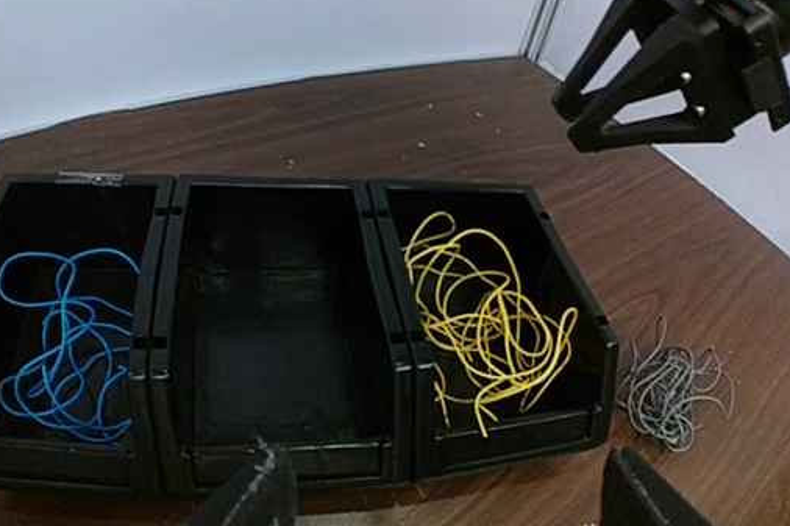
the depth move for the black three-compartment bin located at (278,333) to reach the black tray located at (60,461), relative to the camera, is closer
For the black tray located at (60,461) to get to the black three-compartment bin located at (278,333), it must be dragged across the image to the right.
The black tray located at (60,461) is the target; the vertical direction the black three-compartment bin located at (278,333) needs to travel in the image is down.
